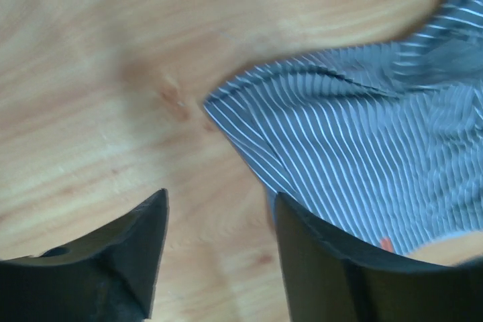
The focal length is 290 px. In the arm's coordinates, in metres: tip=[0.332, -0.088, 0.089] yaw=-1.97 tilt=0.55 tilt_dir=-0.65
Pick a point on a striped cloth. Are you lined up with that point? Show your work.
Striped cloth: pixel (361, 127)
Where the gripper would land: (206, 151)
Offset right in the picture ~ 0.127 m
Offset up in the picture ~ 0.016 m
Picture right, in the arm's axes = (cos(yaw), sin(yaw)) = (cos(-1.97), sin(-1.97)) = (-0.389, -0.921)
Picture up, in the arm's axes = (-sin(yaw), cos(yaw)) = (0.921, -0.389)
Move = offset right * picture right + offset up * picture up = 0.127 * (-0.389, -0.921) + 0.016 * (0.921, -0.389) = (-0.035, -0.123) m
Goal = tip + move = (0.332, -0.088) + (-0.035, -0.123) = (0.297, -0.211) m
Distance to move = sqrt((-0.035)**2 + (-0.123)**2) = 0.128 m
Lined up (within 0.02 m)? 0.128 >= 0.02, so no
